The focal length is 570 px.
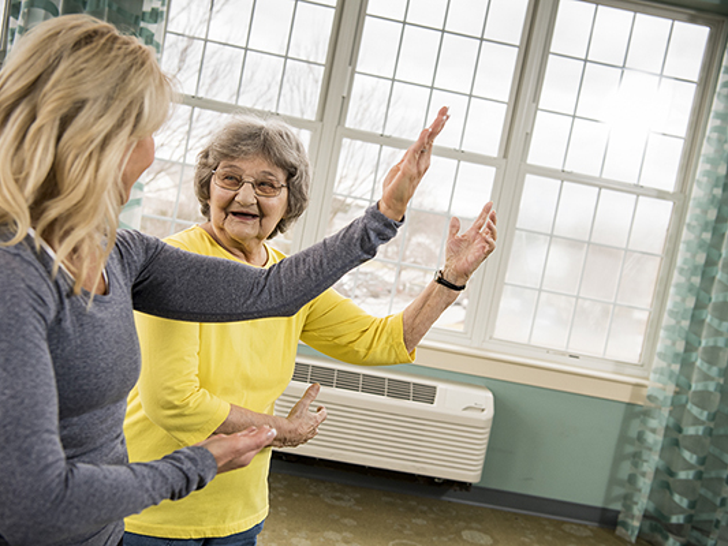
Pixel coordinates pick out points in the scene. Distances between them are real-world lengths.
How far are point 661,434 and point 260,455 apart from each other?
2.53 meters

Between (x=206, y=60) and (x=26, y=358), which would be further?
(x=206, y=60)

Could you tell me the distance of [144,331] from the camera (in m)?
1.06

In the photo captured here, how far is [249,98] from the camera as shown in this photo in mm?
3152

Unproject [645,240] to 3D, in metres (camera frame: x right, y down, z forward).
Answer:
(1.64, -0.19, 3.27)

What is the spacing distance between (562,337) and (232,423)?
8.62 feet

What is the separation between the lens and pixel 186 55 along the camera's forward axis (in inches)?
123

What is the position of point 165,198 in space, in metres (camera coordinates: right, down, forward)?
(-1.10, -0.41, 3.18)

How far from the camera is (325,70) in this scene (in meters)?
3.15

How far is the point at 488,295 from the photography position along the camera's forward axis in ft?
10.6

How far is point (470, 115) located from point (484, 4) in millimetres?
612

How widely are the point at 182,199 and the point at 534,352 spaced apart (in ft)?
7.15

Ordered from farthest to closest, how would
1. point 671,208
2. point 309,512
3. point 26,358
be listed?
point 671,208, point 309,512, point 26,358

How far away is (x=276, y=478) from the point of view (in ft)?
10.1

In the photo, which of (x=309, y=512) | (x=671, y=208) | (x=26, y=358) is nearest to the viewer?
(x=26, y=358)

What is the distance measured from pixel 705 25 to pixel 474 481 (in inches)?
113

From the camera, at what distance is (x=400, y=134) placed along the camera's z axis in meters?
3.20

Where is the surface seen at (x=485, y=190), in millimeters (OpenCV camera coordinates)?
(694, -472, 3228)

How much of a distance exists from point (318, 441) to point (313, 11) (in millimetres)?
2301

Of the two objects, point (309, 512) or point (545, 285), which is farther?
point (545, 285)

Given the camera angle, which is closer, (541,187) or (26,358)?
(26,358)

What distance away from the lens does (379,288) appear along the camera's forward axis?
3251 millimetres

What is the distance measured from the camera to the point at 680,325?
9.65 ft
